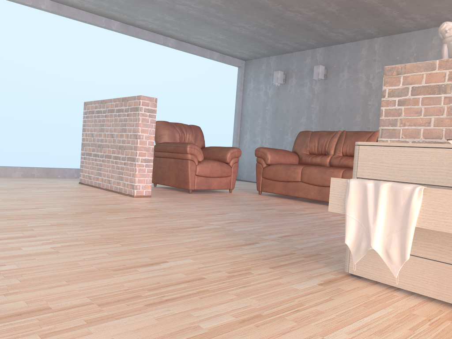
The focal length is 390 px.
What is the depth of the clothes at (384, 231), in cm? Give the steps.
Opposite edges: (396, 182), (396, 284)
Actual size ≈ 38.0 cm
Apparent size = 284 - 182 = 102 px
Distance = focal length × actual size / apparent size = 390 × 38.0 / 102 = 145.3 cm
